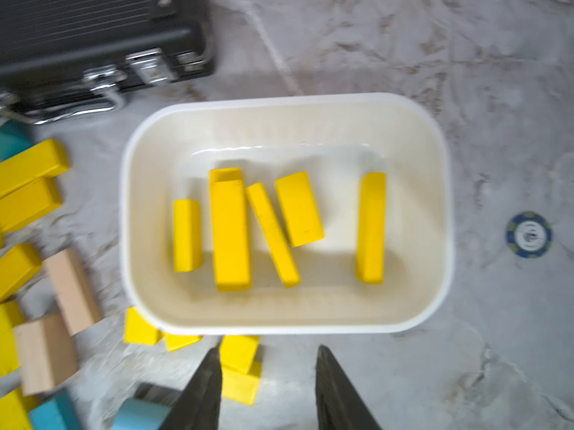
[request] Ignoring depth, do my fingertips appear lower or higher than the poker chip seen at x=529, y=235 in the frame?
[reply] Lower
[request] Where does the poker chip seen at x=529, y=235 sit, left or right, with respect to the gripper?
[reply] Right
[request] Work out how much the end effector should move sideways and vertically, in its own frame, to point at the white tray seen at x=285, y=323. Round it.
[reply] Right: 1cm, then down: 6cm
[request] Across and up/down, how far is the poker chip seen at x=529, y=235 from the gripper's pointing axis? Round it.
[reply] Right: 24cm, then down: 3cm
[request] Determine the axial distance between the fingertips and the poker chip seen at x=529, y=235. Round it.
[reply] 14cm
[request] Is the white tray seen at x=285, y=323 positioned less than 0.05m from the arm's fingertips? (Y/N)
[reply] N
